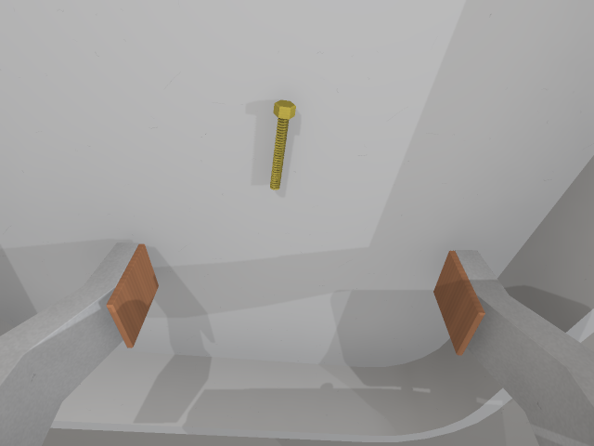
The 3D distance between the bolt at 280,140 and the tray at 345,216 comes to 3.5 centimetres.
The bolt at 280,140 and the tray at 345,216 differ in depth, and the closer of them is the bolt.
Measured from the camera, the surface at 340,391 is 16.5 centimetres away.
The vector from the surface at 340,391 to the surface at 120,296 has a length of 11.1 centimetres.
As far as I can tell, the surface at 133,403 is 14.8 centimetres from the camera.
